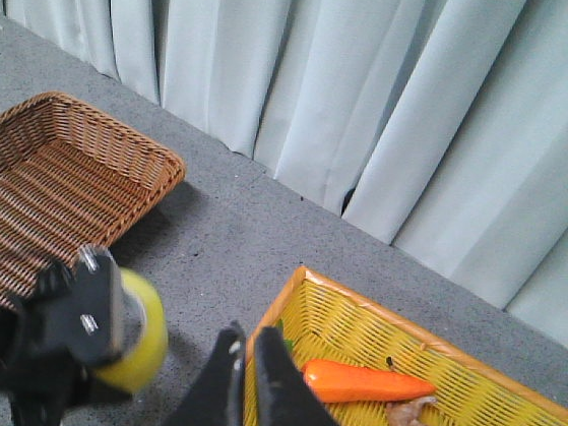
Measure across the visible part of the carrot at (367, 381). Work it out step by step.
Actual span ≈ 3.1 cm
Edges: (365, 400), (370, 368)
Apparent span = √((370 - 365)² + (400 - 368)²) = 32 px
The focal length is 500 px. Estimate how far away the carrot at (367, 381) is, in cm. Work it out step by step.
Distance from the camera = focal length · actual span / apparent span = 500 · 3.1 / 32 = 48.4 cm
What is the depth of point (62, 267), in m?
0.328
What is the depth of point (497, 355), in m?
0.593
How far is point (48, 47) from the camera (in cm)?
85.0
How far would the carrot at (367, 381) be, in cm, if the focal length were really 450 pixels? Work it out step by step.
Distance from the camera = focal length · actual span / apparent span = 450 · 3.1 / 32 = 43.6 cm
